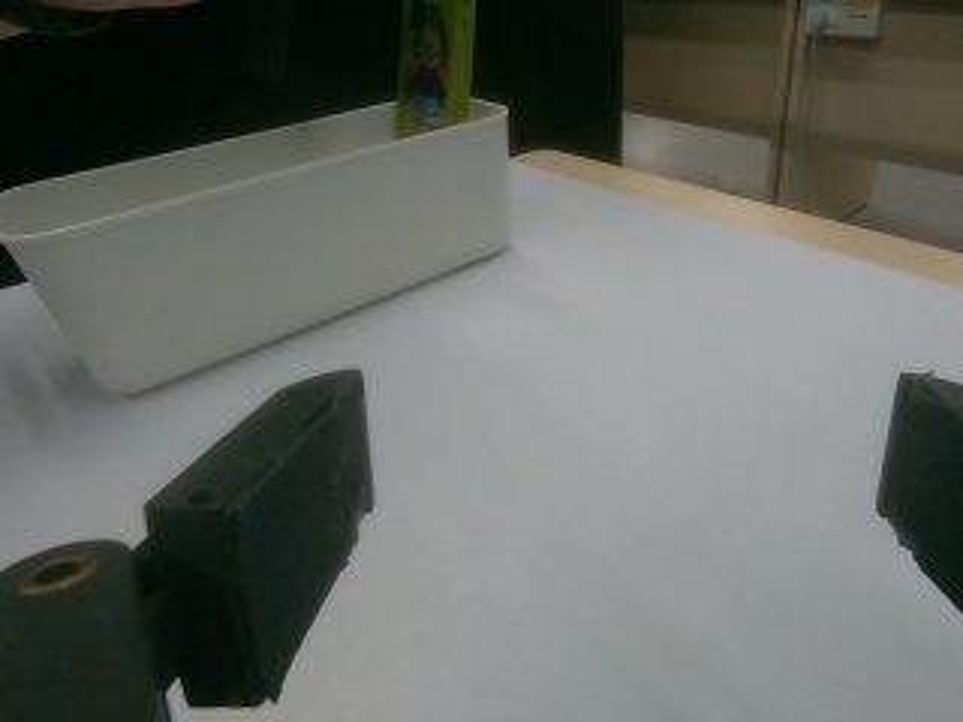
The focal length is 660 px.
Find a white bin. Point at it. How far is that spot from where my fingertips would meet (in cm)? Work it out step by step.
Where the fingertips would meet: pixel (616, 411), depth ≈ 11.2 cm
White bin: pixel (191, 251), depth ≈ 32.4 cm
Ahead = object depth - fingertip depth = 32.4 - 11.2 = 21.2 cm
Right of the fingertips ≈ -19.4 cm
Down from the fingertips ≈ -6.4 cm
Distance = √(ahead² + right² + down²) = √(21.2² + (-19.4)² + (-6.4)²) = 29.4 cm
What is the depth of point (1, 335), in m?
0.40
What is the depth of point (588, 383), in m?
0.33
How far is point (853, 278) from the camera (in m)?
0.40
